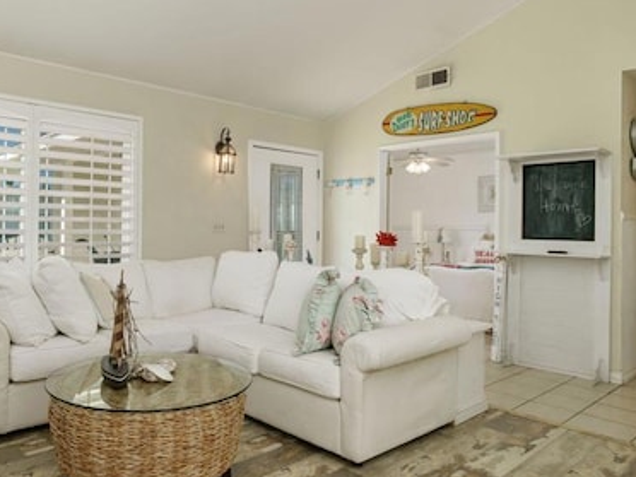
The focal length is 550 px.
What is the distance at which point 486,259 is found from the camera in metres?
8.69

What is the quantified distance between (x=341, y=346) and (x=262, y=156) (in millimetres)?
3372

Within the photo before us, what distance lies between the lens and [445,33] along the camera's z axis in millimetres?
5256

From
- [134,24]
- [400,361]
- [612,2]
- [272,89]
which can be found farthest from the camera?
[272,89]

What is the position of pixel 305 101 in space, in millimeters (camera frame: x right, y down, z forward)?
(-156, -1517, 6018)

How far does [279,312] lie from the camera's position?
3.95 m

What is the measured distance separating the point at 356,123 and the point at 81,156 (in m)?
3.24

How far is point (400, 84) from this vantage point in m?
5.95

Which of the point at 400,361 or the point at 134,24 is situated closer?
the point at 400,361

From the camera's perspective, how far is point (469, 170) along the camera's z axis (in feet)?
31.4

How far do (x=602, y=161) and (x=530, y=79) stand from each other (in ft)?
3.10

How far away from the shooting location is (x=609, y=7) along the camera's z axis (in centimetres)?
462

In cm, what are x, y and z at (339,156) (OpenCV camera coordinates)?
(23, -99, 662)

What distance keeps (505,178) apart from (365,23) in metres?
1.88

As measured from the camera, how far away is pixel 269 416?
3.29 m

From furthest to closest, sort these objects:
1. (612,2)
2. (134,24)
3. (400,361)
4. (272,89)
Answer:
(272,89) → (612,2) → (134,24) → (400,361)

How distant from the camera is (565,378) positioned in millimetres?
4852

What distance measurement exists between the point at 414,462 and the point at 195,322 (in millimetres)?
1813

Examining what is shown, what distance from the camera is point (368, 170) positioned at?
20.7 ft

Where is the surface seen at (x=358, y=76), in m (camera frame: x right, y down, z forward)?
(0.40, -1.69, 5.69)

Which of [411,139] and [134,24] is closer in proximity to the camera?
[134,24]

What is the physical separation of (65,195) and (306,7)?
8.04ft

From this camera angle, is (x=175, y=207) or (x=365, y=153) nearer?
(x=175, y=207)
